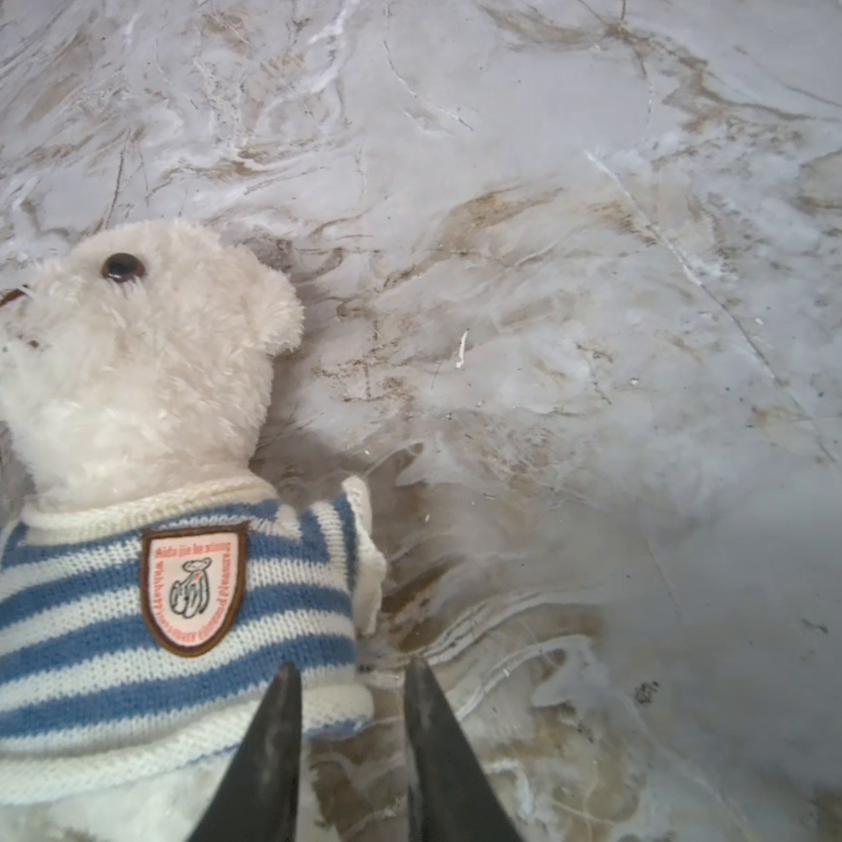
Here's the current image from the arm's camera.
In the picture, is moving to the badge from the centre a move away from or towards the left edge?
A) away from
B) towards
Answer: B
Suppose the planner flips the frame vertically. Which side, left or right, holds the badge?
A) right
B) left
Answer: B
